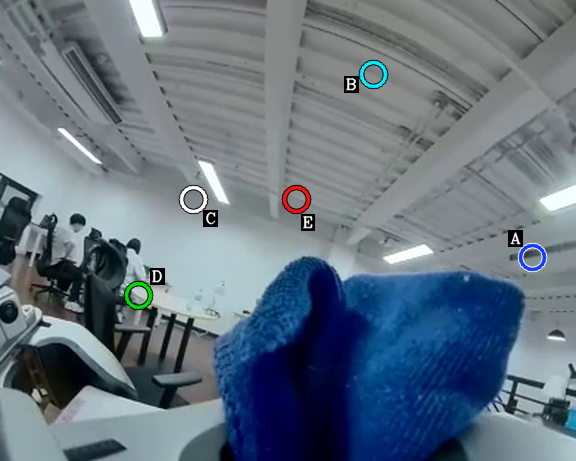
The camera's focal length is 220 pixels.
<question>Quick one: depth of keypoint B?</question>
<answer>1.48 metres</answer>
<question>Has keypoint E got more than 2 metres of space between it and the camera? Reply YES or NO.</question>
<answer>YES</answer>
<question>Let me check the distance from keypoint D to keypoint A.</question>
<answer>4.49 metres</answer>
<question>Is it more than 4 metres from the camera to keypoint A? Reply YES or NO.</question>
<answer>NO</answer>
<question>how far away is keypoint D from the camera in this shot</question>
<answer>1.84 metres</answer>
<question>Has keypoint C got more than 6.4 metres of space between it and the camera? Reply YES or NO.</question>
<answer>NO</answer>
